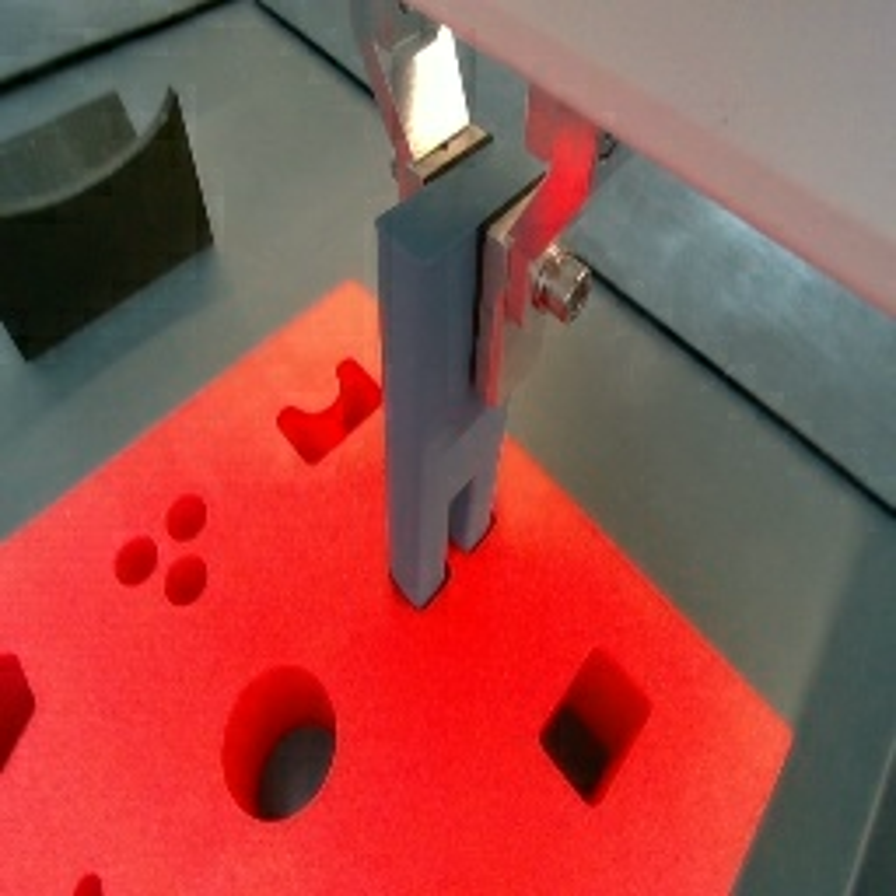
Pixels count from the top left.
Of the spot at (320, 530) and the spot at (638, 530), the spot at (638, 530) is lower.
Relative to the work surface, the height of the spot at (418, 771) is 5 cm.
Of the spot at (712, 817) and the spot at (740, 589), the spot at (740, 589) is lower.
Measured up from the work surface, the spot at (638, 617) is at 5 cm.
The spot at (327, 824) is 5 cm above the work surface.
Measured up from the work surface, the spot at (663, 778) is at 5 cm.
